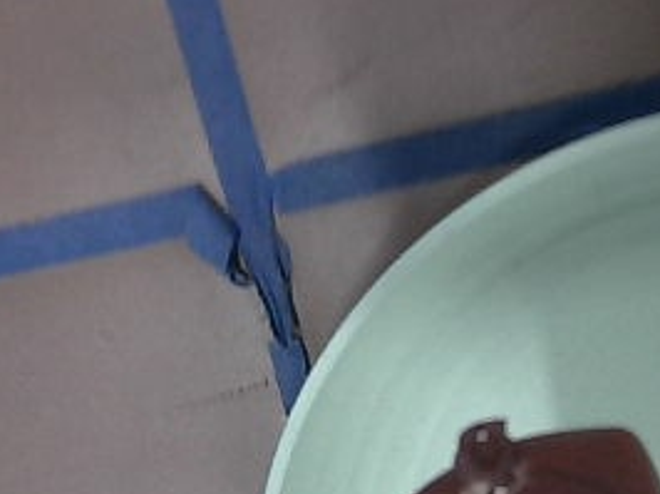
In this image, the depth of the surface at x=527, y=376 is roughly 22.8 cm.
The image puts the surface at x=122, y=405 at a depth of 25.0 cm.
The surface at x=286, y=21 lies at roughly 22.4 cm from the camera.
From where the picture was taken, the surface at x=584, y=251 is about 21.6 cm away.
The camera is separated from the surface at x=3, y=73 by 23.7 cm.
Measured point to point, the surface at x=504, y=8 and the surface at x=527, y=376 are 7.2 cm apart.
